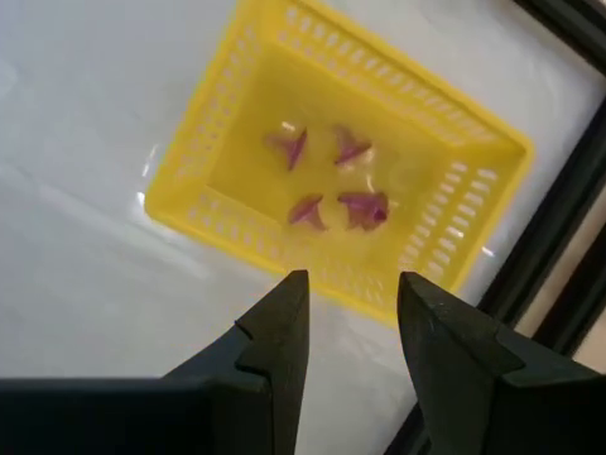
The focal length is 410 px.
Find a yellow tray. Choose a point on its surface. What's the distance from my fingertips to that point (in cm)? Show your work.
Where the fingertips would meet: pixel (363, 297), depth ≈ 10.9 cm
Yellow tray: pixel (303, 70), depth ≈ 22.1 cm
Forward = object depth − fingertip depth = 22.1 − 10.9 = 11.2 cm
Right of the fingertips ≈ -2.1 cm
Down from the fingertips ≈ -10.3 cm
Straight-line distance = √(forward² + right² + down²) = √(11.2² + (-2.1)² + (-10.3)²) = 15.4 cm
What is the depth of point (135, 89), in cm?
21.3
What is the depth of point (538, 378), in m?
0.06
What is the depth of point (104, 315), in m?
0.23
